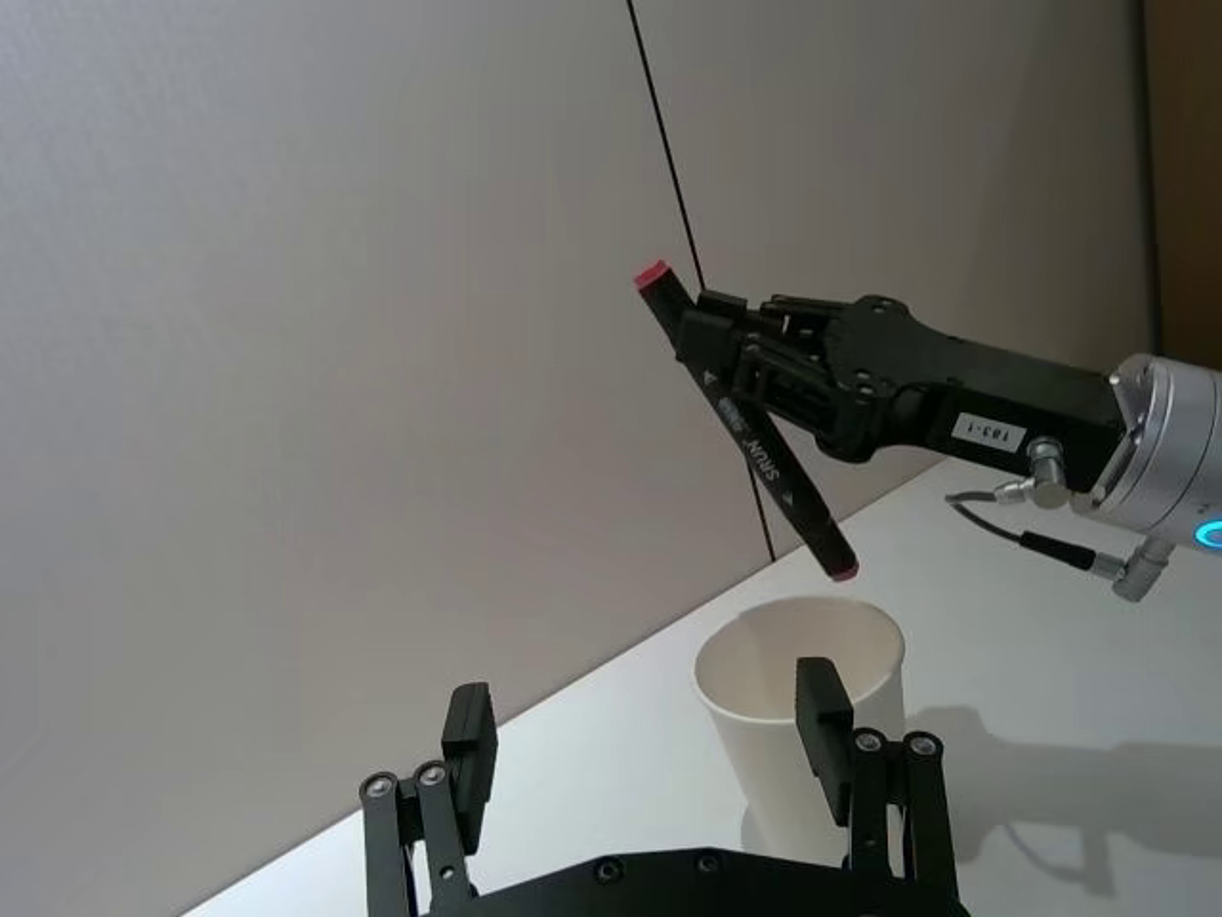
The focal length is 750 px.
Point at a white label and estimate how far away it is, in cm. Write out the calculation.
Position in the image: (976, 432)
Edge pixels: (955, 424), (1020, 441)
Apparent size = sqrt((1020 - 955)**2 + (441 - 424)**2) = 67 px
Actual size ~ 2.1 cm
Distance from the camera = focal length * actual size / apparent size = 750 * 2.1 / 67 = 23.5 cm
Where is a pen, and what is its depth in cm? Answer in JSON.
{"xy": [783, 469], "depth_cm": 27.4}
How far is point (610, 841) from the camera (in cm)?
39.0
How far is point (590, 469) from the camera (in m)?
0.534
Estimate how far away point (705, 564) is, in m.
0.593
